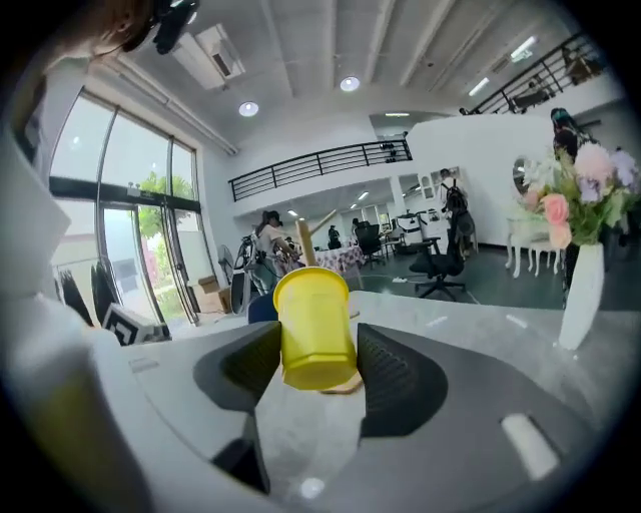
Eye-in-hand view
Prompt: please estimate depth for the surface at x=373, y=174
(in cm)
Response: Its depth is about 421.2 cm.

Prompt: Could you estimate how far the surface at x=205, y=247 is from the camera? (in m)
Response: Approximately 3.506 m.

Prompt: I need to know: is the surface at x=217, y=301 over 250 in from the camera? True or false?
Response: False

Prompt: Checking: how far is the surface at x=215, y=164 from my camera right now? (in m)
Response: Estimated at 3.865 m.

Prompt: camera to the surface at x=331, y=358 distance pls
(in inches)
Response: Roughly 2.6 in from the viewpoint.

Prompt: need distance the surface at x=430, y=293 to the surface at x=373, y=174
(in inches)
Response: Somewhere around 152.6 in.

